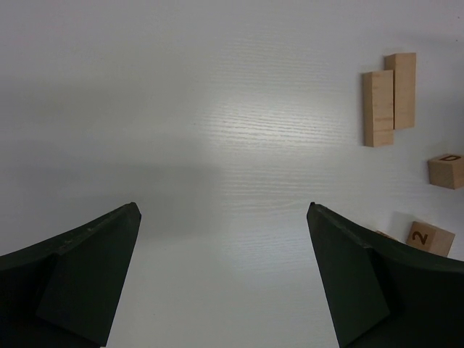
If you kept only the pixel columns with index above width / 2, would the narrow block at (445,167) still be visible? yes
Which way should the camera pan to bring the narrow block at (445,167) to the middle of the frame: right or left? right
